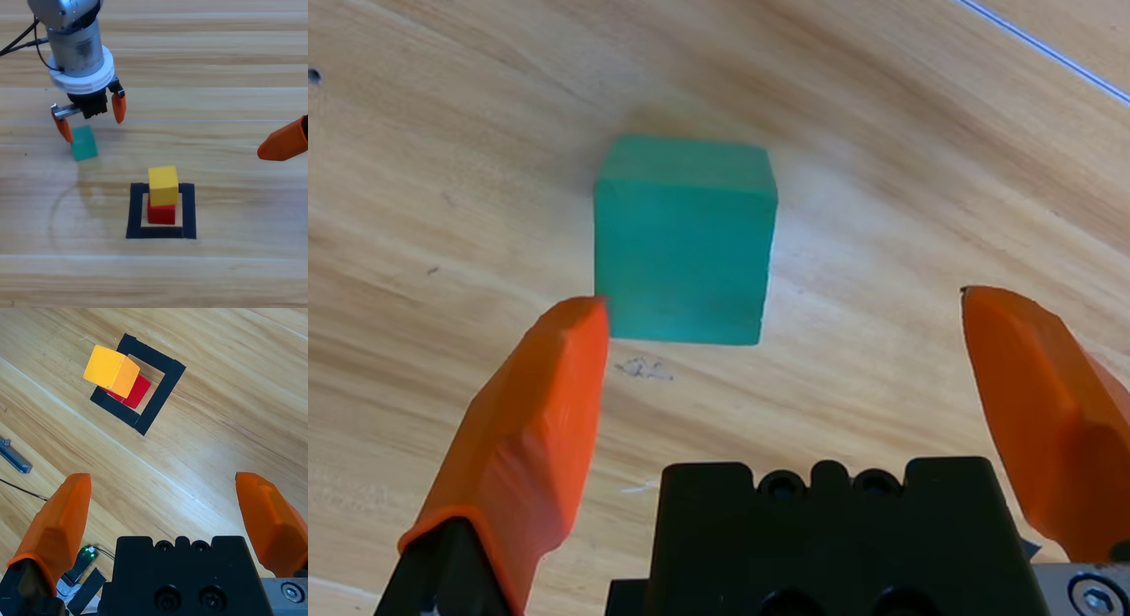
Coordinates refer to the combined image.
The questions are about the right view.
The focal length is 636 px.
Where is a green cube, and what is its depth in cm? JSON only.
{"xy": [683, 239], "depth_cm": 14.6}
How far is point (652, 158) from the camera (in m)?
0.157
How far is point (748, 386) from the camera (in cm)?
21.2
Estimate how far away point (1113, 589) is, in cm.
7.1
